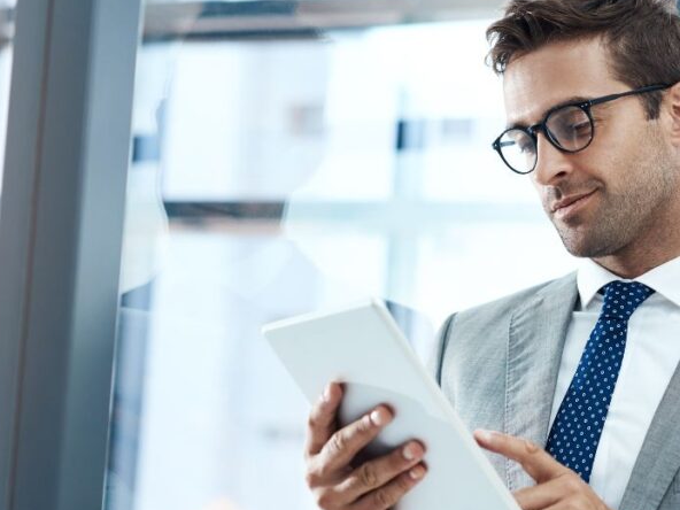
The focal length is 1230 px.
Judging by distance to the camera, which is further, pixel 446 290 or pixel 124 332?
pixel 446 290

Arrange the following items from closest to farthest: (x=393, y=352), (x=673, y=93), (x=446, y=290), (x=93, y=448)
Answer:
1. (x=393, y=352)
2. (x=93, y=448)
3. (x=673, y=93)
4. (x=446, y=290)

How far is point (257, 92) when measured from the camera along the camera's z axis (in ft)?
5.45

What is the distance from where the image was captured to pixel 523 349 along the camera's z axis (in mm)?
1563

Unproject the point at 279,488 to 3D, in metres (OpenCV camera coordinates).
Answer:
(-0.08, 0.32, 1.68)

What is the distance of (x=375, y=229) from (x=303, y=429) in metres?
0.32

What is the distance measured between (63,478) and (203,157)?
18.7 inches

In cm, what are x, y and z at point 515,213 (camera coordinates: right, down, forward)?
(29, -7, 204)

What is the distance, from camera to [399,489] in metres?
1.22

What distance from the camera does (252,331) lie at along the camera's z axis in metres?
1.65

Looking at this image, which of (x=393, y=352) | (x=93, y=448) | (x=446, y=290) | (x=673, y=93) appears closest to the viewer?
(x=393, y=352)

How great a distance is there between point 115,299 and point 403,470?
381 mm

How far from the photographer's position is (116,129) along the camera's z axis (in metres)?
1.36

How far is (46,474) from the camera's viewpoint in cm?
128

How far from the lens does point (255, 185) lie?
1.65 m

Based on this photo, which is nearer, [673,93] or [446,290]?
[673,93]

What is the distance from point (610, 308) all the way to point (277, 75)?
548 mm

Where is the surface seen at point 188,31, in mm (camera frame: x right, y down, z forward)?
(-184, -273, 1545)

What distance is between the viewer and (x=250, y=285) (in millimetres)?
1649

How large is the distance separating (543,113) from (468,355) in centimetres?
34

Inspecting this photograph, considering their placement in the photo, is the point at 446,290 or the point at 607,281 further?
the point at 446,290

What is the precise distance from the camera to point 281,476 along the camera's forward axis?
1.68 meters

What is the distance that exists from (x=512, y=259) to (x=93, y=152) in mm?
908
